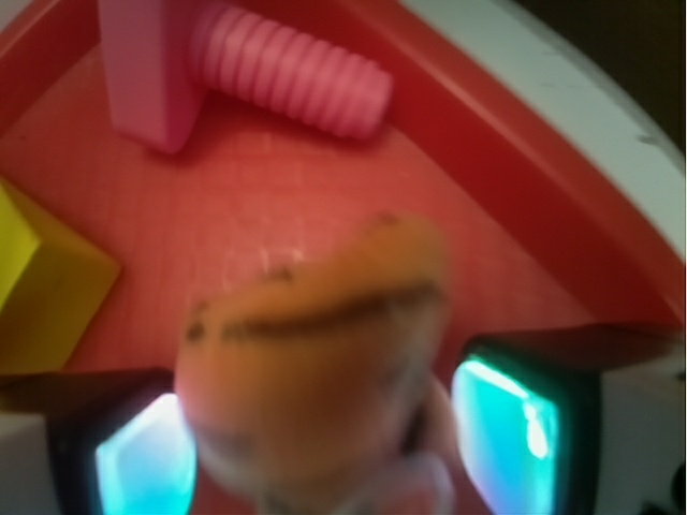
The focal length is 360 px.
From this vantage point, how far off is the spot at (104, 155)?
111 millimeters

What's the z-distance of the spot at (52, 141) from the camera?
112 millimeters

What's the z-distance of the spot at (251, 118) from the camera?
112 millimeters

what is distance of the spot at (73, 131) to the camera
112 millimeters

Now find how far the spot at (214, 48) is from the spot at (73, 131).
60 millimeters

